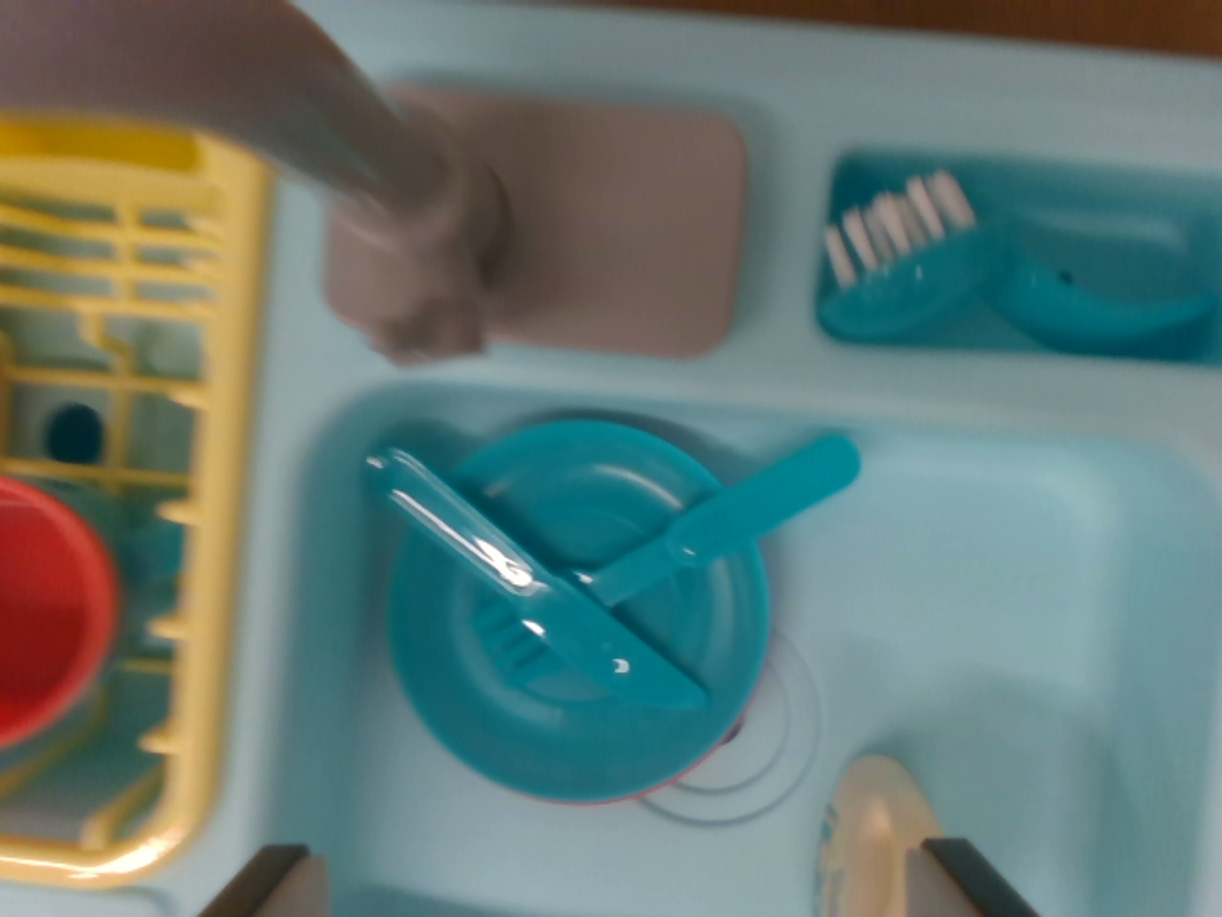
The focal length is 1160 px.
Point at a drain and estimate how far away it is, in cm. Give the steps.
Pixel: (766, 755)
Endpoints: (696, 822), (811, 677)
Size in the image = √((811 - 696)² + (822 - 677)²) = 185 px
Actual size ≈ 5.0 cm
Depth = focal length × actual size / size in the image = 1160 × 5.0 / 185 = 31.4 cm
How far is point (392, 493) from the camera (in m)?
0.293
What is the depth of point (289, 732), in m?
0.261
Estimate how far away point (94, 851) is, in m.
0.251
